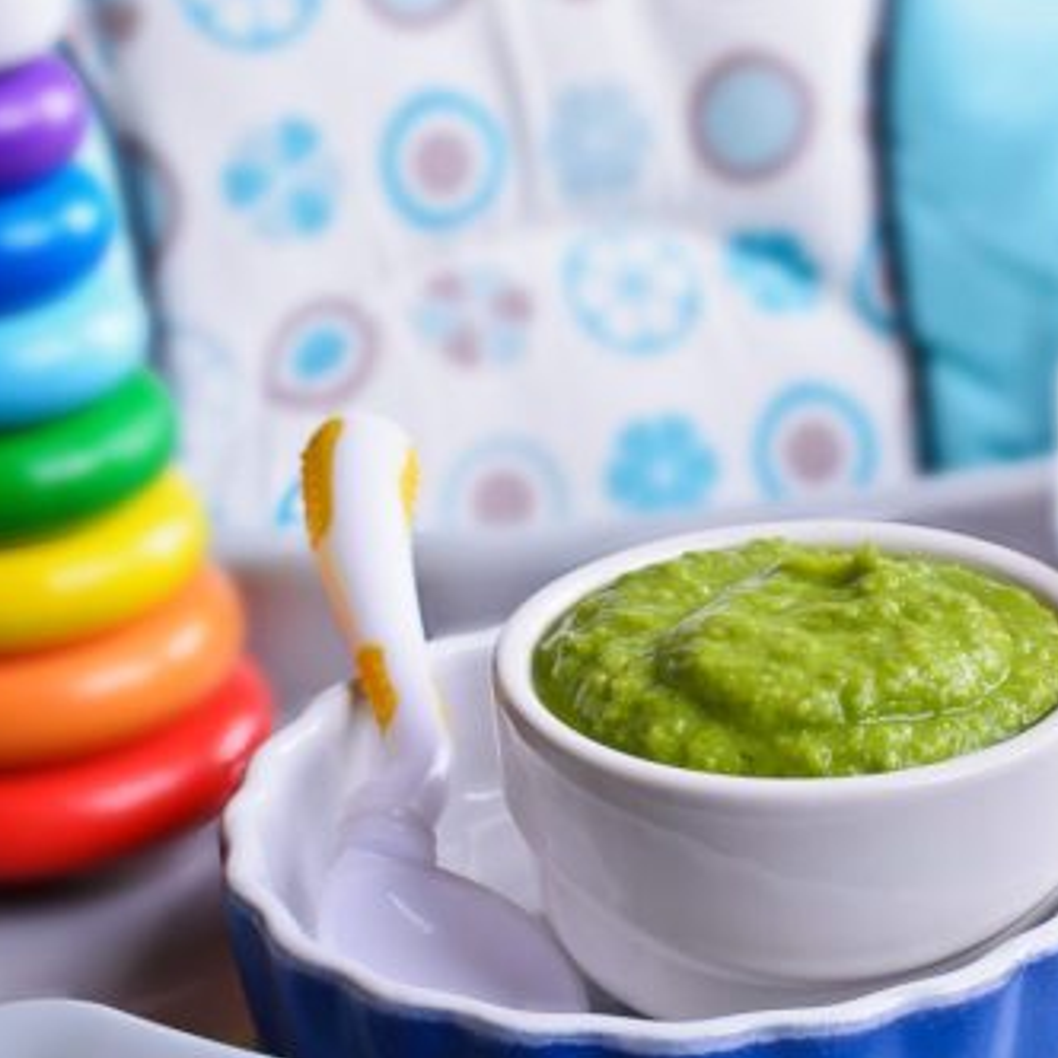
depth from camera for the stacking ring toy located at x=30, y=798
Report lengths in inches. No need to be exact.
23in
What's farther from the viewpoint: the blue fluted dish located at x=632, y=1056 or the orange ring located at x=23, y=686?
The orange ring
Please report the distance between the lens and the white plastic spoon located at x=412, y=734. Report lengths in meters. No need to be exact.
0.45m
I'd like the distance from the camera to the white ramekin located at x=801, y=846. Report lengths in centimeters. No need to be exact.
40cm
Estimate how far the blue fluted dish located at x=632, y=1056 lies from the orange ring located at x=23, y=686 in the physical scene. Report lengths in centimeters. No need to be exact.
21cm
